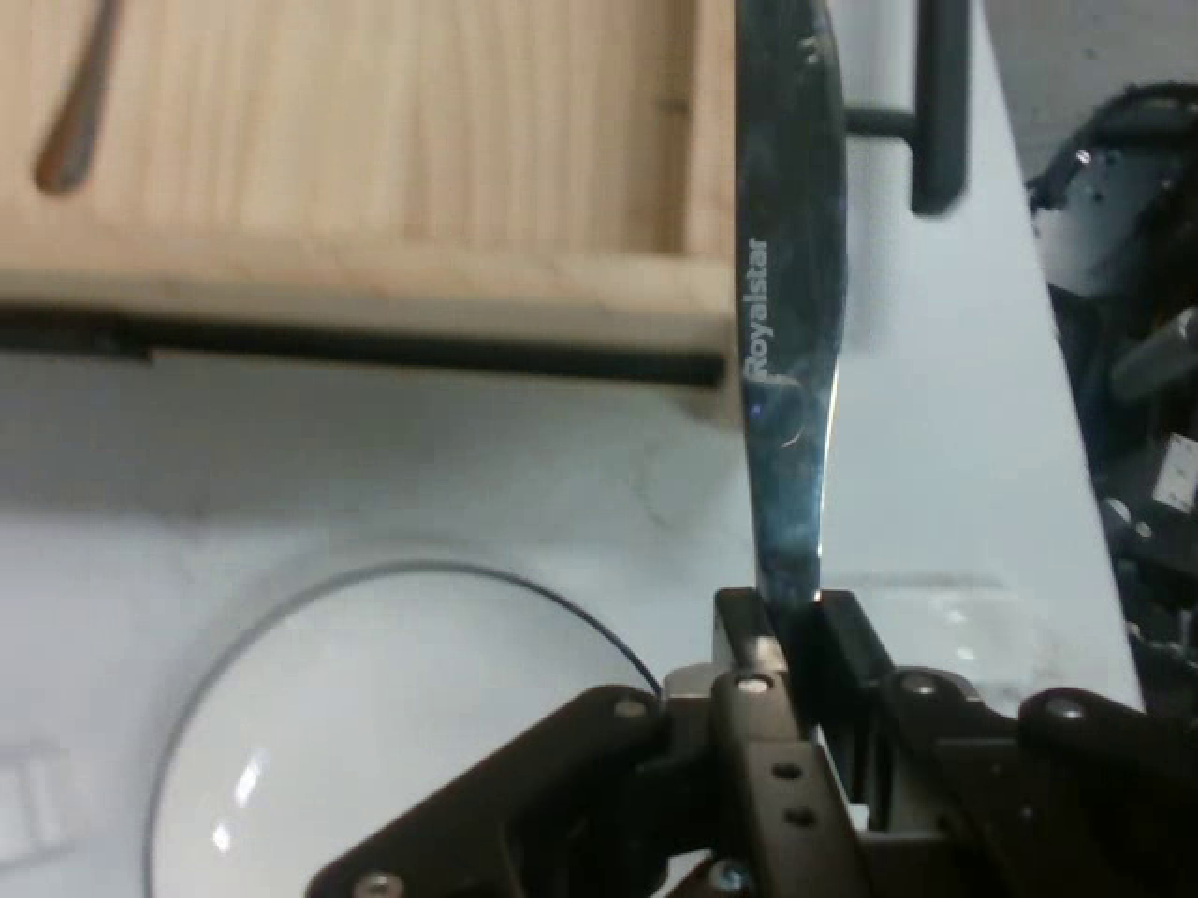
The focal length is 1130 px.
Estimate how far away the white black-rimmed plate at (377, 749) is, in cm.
35.1
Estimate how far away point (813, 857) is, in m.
0.098
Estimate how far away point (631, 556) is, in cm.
38.9
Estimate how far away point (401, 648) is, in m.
0.378
